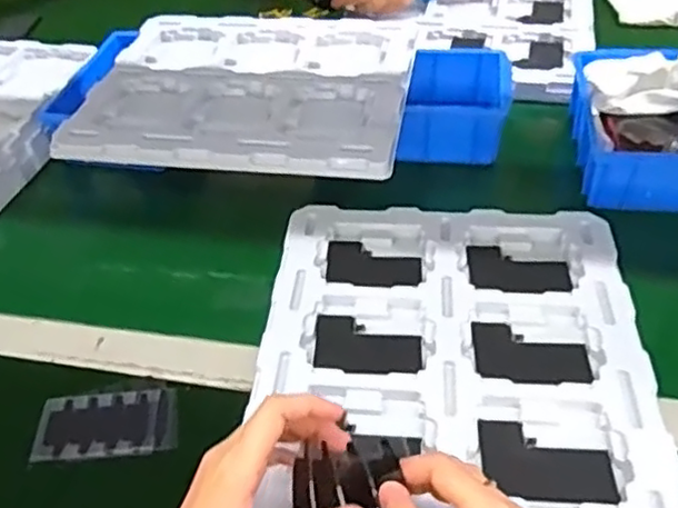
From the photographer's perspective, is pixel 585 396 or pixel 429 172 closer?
pixel 585 396

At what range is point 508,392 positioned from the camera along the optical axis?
1.603 ft

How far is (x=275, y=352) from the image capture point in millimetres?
513

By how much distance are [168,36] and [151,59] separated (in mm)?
46

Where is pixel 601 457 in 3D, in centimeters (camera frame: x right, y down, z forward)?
(16.6, 12.9, 45.2)

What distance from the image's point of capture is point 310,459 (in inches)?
14.85

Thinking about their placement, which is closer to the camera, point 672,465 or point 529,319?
point 672,465

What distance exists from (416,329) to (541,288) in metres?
0.11

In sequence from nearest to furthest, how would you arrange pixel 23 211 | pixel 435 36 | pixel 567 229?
pixel 567 229
pixel 23 211
pixel 435 36

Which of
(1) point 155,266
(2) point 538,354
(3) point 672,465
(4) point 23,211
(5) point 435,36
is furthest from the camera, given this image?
(5) point 435,36

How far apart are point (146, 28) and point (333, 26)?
8.46 inches

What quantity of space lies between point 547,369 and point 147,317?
49.6 cm

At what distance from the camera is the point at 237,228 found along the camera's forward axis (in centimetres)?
78.1

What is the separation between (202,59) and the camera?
76.6 cm

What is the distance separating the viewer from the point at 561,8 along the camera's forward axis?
3.051ft

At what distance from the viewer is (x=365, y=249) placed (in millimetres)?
614

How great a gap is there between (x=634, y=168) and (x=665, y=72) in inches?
5.85

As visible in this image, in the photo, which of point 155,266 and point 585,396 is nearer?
point 585,396

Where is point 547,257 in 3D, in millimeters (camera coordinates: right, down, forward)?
(173, 3, 599)

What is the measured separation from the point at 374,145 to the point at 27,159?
0.37 metres

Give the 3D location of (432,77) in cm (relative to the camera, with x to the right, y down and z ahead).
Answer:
(10.1, -19.1, 77.5)

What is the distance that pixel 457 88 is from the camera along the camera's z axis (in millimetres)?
777

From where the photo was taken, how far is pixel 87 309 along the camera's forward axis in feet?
2.67
